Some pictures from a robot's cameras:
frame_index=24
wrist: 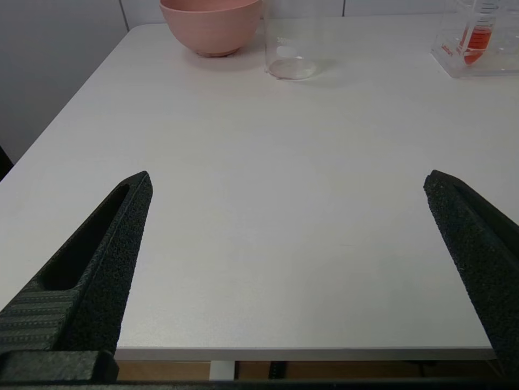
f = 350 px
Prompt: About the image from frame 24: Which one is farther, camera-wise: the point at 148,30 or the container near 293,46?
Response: the point at 148,30

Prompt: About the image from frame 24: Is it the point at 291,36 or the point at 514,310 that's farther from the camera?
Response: the point at 291,36

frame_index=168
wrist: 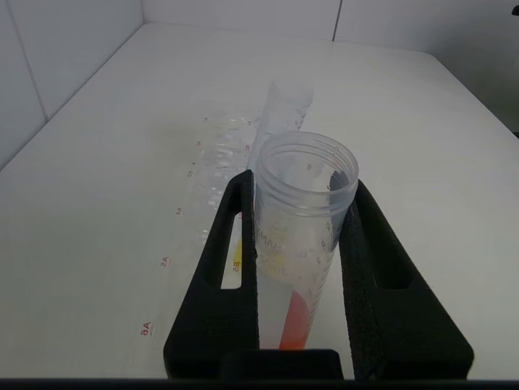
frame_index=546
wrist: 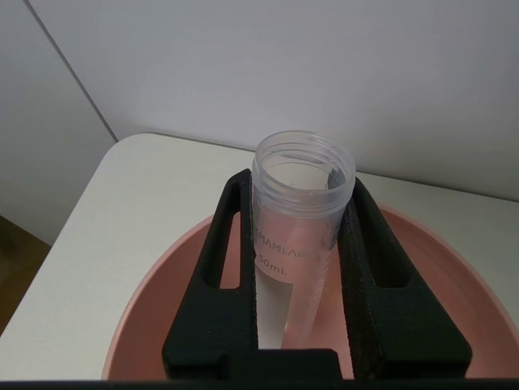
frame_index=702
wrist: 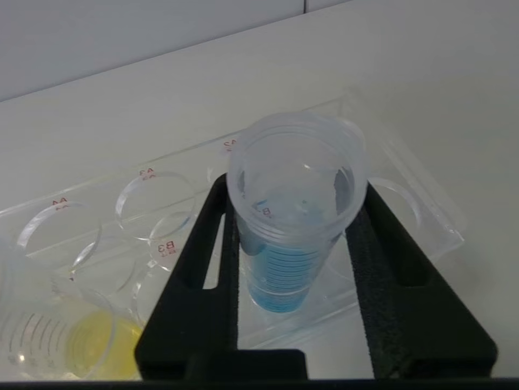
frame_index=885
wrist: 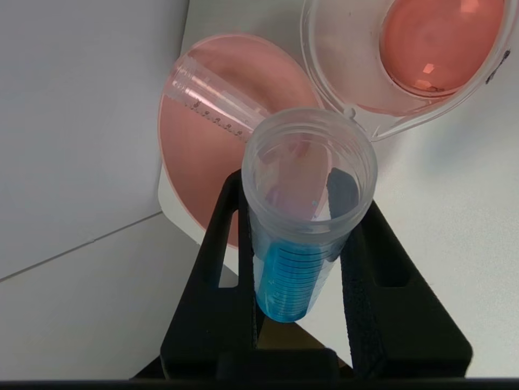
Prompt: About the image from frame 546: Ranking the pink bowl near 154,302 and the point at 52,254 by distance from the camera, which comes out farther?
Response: the point at 52,254

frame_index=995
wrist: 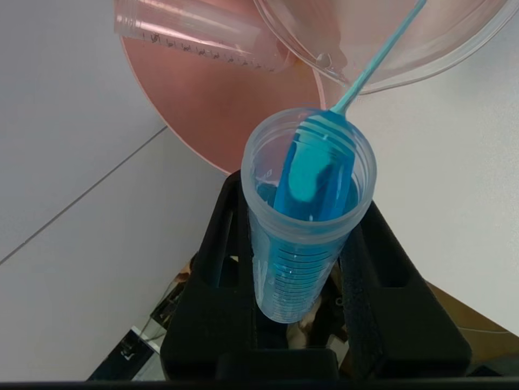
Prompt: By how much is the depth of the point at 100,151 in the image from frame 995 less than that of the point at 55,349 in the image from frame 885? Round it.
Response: 7 centimeters

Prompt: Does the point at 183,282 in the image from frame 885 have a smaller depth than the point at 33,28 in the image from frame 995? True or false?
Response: false

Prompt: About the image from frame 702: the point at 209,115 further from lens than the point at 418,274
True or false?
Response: true

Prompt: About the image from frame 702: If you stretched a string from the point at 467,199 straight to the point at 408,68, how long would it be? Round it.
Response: about 13 centimeters

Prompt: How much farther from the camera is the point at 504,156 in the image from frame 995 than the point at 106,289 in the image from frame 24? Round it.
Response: 13 centimeters

